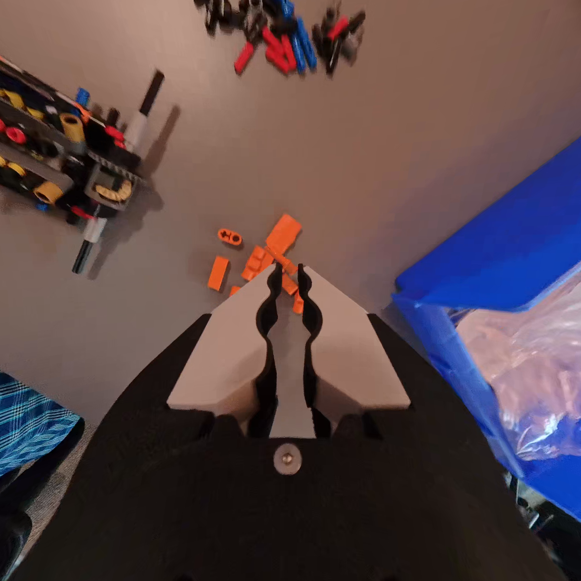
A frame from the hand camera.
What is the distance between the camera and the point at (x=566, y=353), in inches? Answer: About 6.5 inches
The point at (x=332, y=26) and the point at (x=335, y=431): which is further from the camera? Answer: The point at (x=332, y=26)
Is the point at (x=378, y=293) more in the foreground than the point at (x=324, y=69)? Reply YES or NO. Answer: NO
